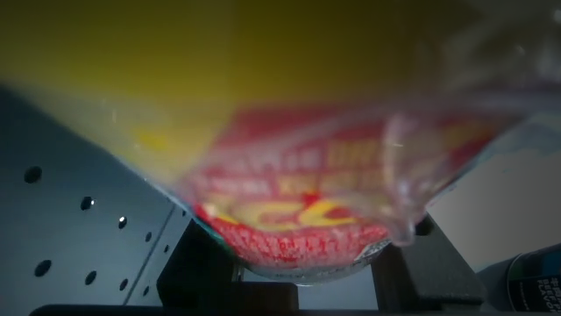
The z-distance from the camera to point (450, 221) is 8.3in.
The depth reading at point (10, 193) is 3.3in.
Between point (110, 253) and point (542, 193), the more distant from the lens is point (542, 193).
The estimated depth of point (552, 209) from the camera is 8.4in.
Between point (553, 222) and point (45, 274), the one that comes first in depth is point (45, 274).
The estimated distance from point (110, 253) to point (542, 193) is 11.6in.
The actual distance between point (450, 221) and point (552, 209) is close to 3.1in.
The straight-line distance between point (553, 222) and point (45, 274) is 12.0in.
